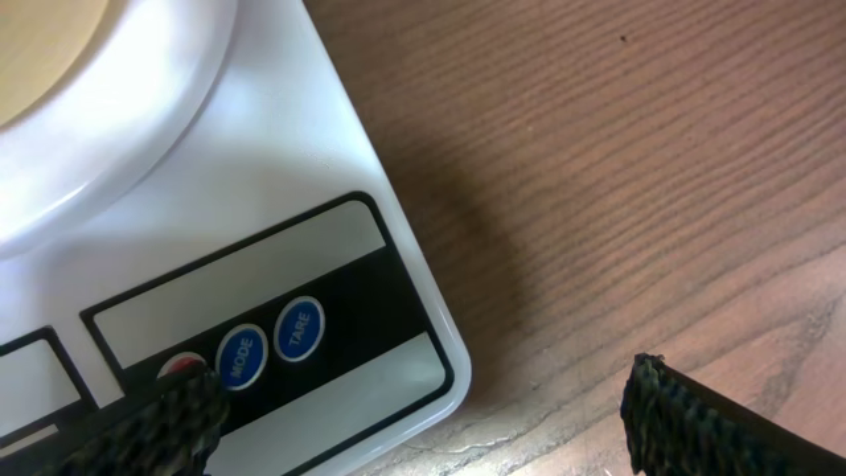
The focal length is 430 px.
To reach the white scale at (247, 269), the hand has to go left.
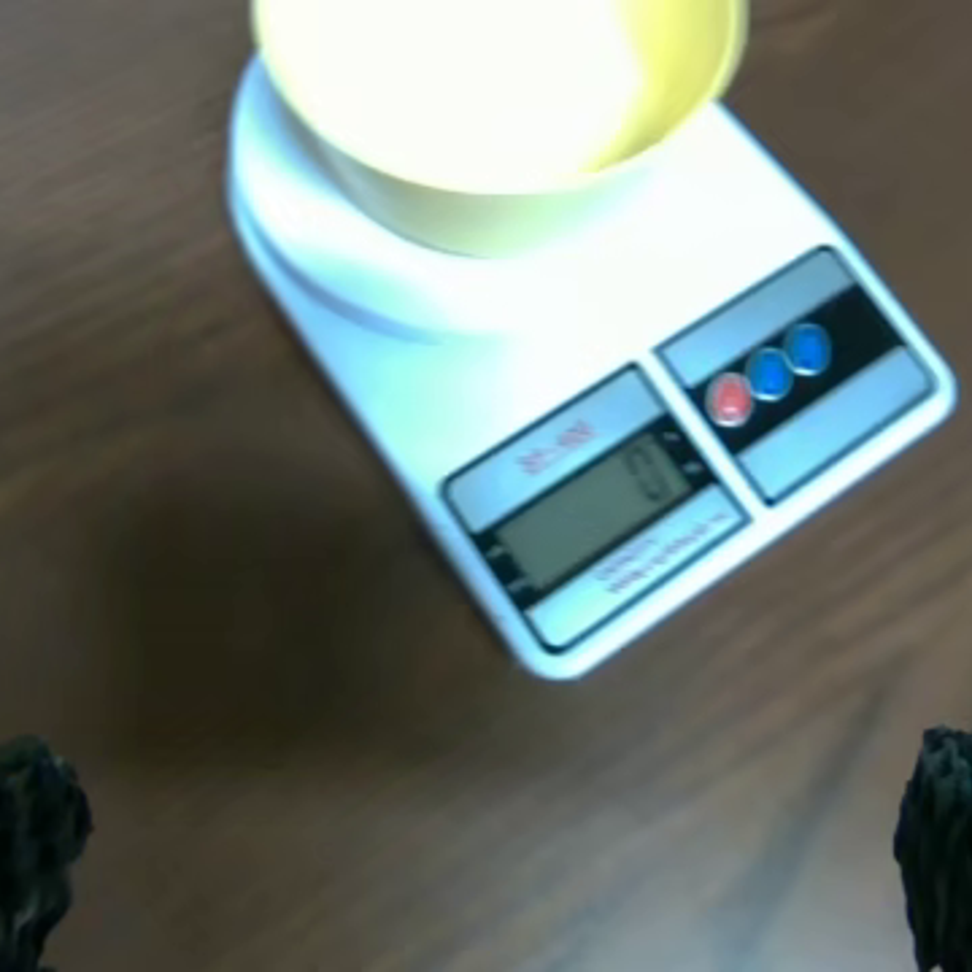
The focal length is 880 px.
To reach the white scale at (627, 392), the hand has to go right.
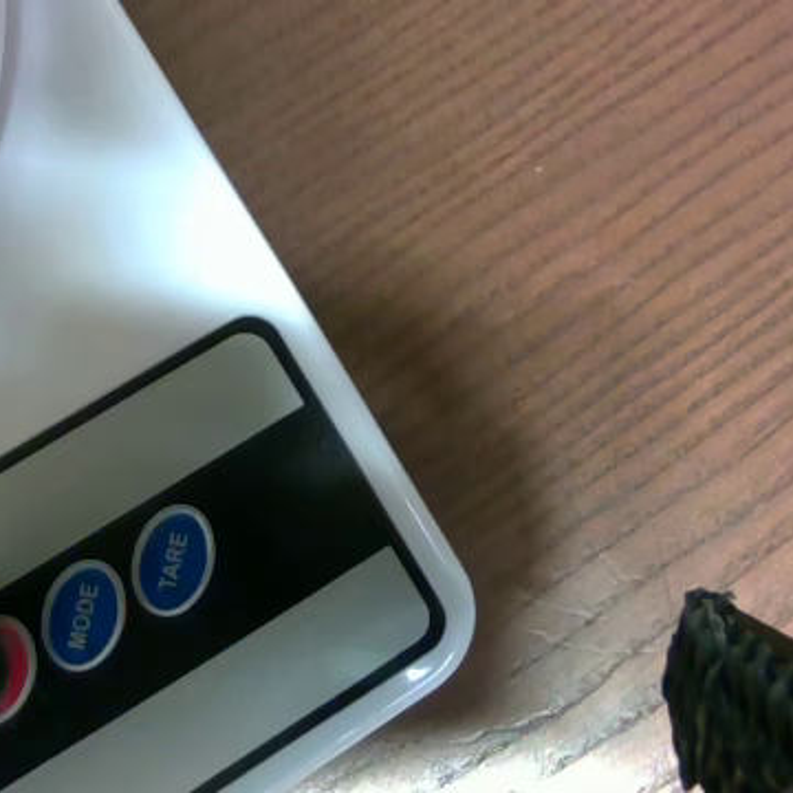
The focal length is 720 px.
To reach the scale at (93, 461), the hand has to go left.
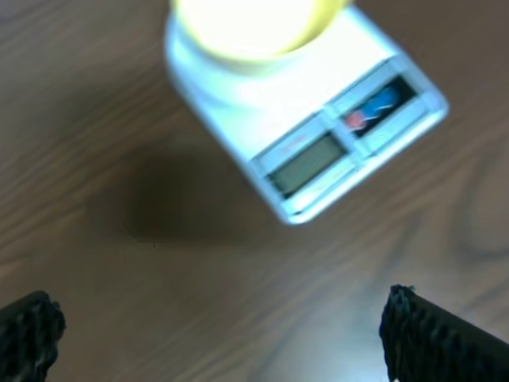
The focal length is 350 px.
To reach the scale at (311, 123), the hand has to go right.
